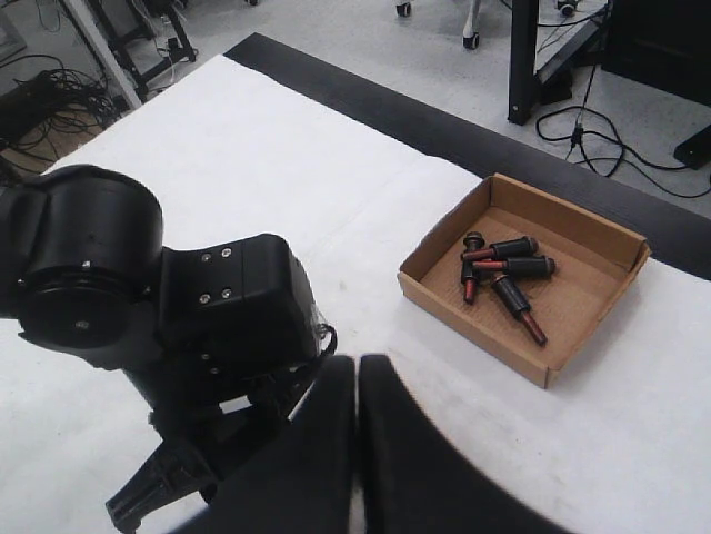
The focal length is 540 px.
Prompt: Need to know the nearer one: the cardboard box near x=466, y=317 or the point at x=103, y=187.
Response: The point at x=103, y=187 is nearer.

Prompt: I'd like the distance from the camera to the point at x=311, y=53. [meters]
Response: About 2.081 m.

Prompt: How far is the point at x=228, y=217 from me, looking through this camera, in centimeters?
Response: 63.6 cm or so.

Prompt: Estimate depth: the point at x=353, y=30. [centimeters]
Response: Looks like 212.0 cm.

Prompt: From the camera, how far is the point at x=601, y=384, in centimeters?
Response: 44.0 cm, roughly.

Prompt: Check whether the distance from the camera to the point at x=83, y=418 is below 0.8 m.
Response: yes

